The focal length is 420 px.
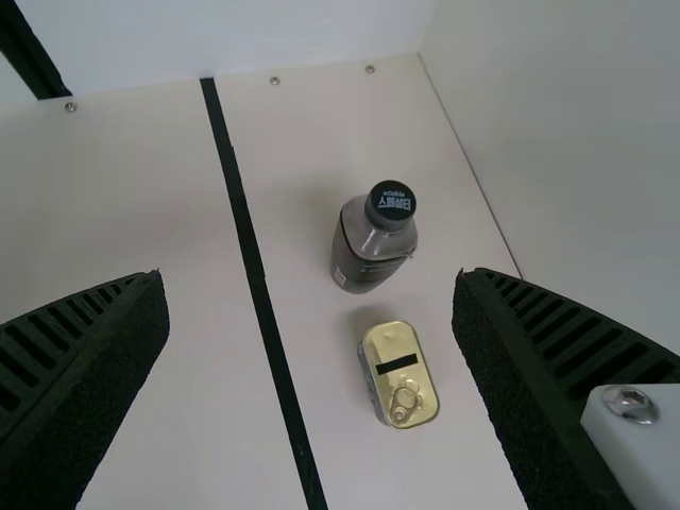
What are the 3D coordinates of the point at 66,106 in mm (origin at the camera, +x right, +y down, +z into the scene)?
(-338, -182, 509)

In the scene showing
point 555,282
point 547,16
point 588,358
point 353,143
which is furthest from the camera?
point 353,143

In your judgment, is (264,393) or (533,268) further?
(533,268)

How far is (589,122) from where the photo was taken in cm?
38.7

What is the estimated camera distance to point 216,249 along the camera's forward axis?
47.0 cm

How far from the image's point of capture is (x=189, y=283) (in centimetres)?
45.1

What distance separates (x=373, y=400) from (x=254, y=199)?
265 millimetres

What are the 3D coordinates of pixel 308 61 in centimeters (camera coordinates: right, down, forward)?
(-4.5, -27.2, 58.6)

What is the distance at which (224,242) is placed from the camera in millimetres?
474

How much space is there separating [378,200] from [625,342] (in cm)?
26.6

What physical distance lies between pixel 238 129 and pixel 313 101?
112 millimetres

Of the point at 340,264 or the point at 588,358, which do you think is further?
the point at 340,264

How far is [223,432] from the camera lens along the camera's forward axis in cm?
40.2

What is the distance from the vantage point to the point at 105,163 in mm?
489

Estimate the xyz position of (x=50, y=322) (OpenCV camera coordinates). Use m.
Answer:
(-0.060, 0.014, 0.085)

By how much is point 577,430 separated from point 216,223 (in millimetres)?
460

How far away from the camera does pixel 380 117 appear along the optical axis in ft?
1.890

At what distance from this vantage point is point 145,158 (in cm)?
49.9

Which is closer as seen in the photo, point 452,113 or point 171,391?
point 171,391

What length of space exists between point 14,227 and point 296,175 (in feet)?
1.032

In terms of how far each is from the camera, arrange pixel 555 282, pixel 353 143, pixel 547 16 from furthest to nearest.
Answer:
pixel 353 143, pixel 555 282, pixel 547 16

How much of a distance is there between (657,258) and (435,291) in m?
0.215

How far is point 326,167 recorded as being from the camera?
0.532m
